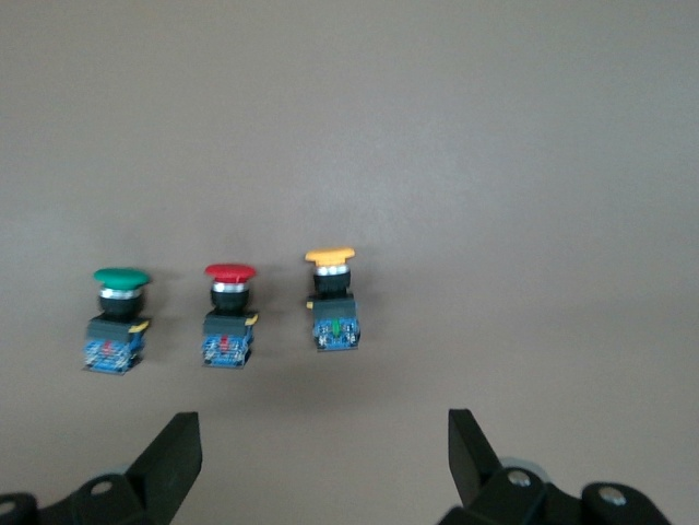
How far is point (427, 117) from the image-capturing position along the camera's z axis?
35.0 cm

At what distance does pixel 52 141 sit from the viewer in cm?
34.2

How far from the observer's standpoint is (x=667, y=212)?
362 millimetres

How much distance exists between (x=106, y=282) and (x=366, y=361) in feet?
0.710

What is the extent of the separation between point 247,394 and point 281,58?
0.923ft

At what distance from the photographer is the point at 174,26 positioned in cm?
33.8

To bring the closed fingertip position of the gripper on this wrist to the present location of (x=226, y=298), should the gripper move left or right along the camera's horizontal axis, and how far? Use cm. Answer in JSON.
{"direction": "left", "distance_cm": 8.7}

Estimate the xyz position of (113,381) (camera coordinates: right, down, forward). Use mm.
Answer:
(-203, 99, 357)

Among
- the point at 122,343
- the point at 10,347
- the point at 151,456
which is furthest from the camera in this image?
the point at 10,347

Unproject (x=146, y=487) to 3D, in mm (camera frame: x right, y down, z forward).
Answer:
(-55, 60, 113)

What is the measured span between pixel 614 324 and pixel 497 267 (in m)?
0.117

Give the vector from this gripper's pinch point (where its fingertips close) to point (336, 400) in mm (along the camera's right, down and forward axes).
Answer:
(-2, 58, 200)

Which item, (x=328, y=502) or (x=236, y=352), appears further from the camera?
(x=328, y=502)

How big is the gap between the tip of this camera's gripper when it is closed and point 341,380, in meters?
0.203

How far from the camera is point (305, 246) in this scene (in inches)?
13.97

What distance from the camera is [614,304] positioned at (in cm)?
36.6

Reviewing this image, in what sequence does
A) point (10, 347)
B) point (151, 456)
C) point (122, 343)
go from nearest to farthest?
point (151, 456)
point (122, 343)
point (10, 347)

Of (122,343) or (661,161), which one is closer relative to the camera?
(122,343)

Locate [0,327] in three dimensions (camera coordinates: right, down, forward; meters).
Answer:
(-0.294, 0.053, 0.351)

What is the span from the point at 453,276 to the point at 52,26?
1.257 ft

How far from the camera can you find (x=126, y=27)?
337 millimetres

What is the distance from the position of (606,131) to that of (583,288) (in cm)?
13.4

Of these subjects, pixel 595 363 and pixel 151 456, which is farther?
pixel 595 363

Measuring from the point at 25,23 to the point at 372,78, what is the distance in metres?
0.280

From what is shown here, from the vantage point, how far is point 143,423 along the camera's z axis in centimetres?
36.0

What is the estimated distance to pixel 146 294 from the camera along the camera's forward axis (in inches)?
13.91

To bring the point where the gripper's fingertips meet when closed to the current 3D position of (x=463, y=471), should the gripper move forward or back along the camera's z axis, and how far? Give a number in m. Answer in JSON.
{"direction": "back", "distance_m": 0.036}
